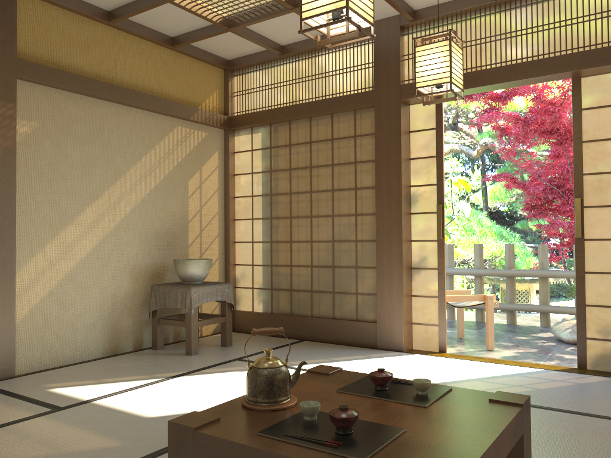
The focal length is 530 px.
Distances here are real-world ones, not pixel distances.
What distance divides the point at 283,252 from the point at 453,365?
2.13 meters

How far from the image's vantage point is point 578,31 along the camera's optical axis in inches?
157

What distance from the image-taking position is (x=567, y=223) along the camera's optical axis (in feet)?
21.1

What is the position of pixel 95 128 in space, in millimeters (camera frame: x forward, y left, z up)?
(4549, 1803, 864)

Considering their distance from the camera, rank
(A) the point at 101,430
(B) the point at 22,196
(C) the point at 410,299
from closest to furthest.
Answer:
(A) the point at 101,430 < (B) the point at 22,196 < (C) the point at 410,299

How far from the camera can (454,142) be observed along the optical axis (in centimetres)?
1043

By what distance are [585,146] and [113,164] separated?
3.90 m

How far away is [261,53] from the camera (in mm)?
5602

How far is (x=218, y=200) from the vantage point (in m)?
5.78

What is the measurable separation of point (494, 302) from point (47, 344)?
4.03 m

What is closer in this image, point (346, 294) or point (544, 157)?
point (346, 294)

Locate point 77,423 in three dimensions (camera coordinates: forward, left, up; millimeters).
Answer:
(2871, 1238, -1054)

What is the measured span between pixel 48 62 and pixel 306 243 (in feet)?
9.11

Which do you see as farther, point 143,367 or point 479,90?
point 479,90

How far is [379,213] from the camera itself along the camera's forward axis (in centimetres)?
479

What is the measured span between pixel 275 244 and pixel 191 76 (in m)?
1.96

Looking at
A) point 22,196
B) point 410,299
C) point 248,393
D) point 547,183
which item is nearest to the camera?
point 248,393

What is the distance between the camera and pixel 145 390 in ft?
11.4

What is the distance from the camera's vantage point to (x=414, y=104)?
4828mm

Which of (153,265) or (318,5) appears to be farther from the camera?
(153,265)

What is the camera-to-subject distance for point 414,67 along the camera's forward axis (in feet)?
10.1

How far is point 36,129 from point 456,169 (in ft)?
26.5

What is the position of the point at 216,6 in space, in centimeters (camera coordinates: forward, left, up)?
(444, 74, 187)
